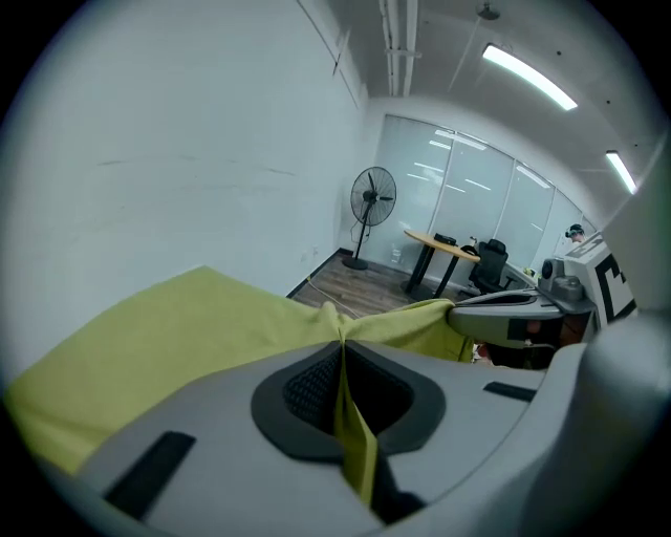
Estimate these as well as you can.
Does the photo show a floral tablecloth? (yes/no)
No.
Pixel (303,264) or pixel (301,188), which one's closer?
Pixel (301,188).
